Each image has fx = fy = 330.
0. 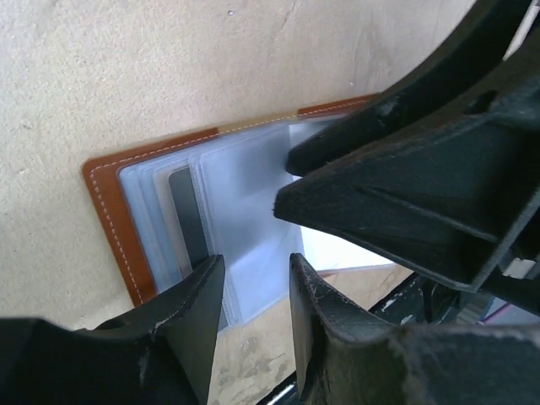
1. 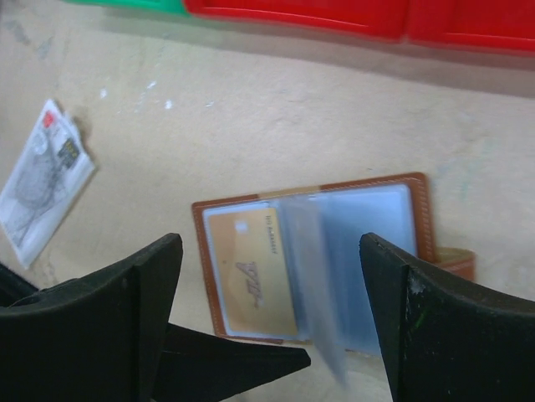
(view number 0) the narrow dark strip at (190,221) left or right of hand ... left
